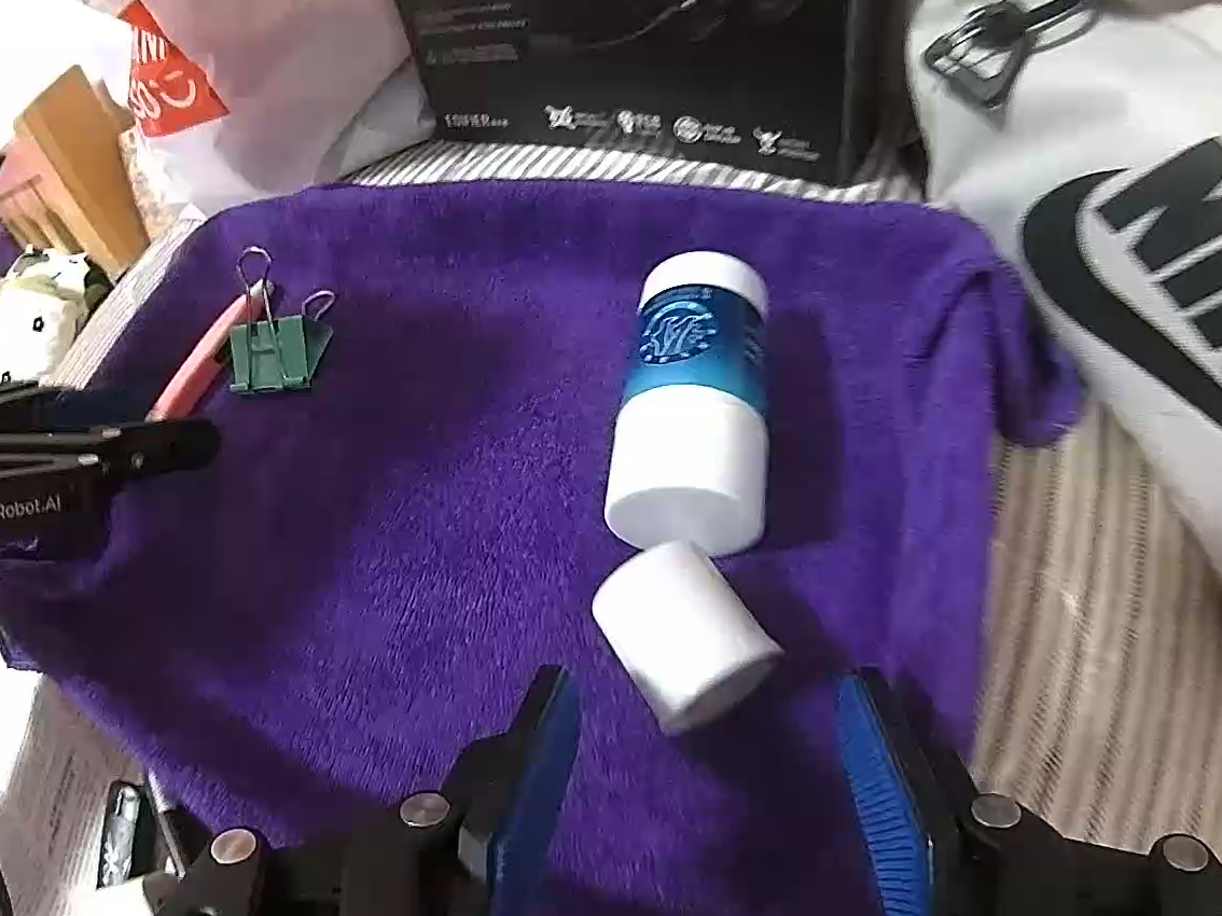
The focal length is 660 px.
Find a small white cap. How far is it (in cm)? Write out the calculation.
Location: (686, 638)
Opposite edges: (625, 670), (738, 597)
Size in pixels = √((738 − 625)² + (670 − 597)²) = 135 px
Actual size ≈ 2.7 cm
Depth = focal length × actual size / size in pixels = 660 × 2.7 / 135 = 13.2 cm
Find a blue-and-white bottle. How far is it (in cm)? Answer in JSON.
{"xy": [692, 406], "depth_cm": 14.2}
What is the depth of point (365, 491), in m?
0.181
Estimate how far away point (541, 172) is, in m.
0.262
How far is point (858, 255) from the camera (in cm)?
17.8
